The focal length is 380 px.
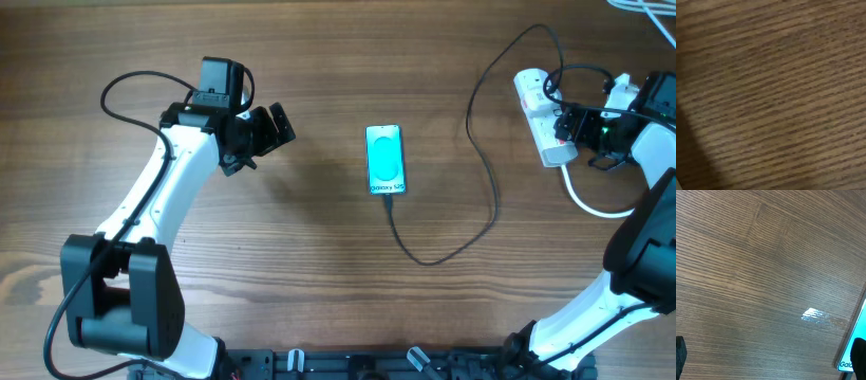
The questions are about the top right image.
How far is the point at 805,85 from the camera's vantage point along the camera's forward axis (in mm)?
131

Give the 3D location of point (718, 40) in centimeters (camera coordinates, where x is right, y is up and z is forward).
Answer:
(-1.9, 1.9, 13.2)

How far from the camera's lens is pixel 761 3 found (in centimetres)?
13.3

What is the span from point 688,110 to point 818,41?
0.050 metres

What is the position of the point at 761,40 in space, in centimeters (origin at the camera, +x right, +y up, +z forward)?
(-0.4, 1.9, 13.2)

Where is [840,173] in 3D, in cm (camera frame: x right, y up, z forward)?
(2.2, -2.6, 12.9)

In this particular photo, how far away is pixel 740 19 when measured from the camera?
13.3cm

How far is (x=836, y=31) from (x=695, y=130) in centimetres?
5.8

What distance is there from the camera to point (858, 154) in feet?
0.425

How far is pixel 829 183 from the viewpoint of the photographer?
5.07 inches

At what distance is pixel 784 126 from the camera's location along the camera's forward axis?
13.0cm

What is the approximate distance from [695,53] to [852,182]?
6.9 centimetres

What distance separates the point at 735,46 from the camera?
132mm

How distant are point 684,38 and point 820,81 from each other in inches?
1.94

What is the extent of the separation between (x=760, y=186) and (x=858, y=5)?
69 millimetres

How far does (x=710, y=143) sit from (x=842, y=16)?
0.202 ft

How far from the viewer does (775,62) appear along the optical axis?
0.132m

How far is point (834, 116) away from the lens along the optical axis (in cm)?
13.0
